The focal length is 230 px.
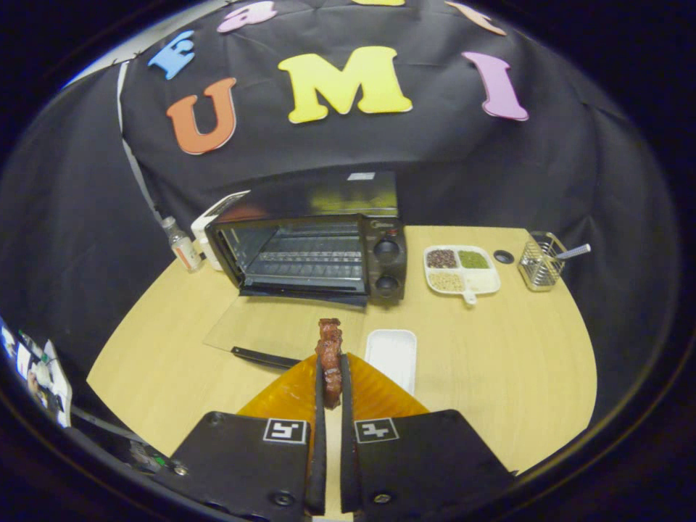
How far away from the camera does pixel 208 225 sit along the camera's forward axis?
0.364 metres

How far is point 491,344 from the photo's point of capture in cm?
29.8

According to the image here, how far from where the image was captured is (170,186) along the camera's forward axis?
69.8cm

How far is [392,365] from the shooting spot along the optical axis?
28.6 cm

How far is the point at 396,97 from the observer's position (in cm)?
47.3

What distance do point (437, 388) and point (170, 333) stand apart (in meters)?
0.555

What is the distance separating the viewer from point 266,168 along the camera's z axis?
0.651 meters

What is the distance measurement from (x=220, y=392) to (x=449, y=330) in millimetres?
395

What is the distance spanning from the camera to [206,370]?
318mm

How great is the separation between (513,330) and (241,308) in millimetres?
537

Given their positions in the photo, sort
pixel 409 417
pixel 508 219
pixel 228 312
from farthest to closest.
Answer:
1. pixel 508 219
2. pixel 228 312
3. pixel 409 417

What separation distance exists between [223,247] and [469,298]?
0.462 metres

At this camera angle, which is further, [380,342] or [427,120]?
[427,120]

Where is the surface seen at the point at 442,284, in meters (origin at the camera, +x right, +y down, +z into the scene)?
(0.182, 0.051, 0.421)

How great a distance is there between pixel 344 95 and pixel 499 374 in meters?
0.791

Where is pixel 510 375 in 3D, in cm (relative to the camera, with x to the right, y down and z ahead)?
(24.3, 18.9, 23.7)

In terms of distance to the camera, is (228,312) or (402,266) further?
(228,312)

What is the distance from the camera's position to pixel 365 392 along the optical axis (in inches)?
3.70

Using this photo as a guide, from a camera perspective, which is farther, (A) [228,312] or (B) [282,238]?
(B) [282,238]

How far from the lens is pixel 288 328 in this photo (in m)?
0.398

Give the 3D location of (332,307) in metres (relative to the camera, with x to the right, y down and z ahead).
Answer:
(-0.029, 0.099, 0.433)

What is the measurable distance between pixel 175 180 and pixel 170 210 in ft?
0.567

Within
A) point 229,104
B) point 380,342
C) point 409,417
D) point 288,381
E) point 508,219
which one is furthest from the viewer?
point 508,219
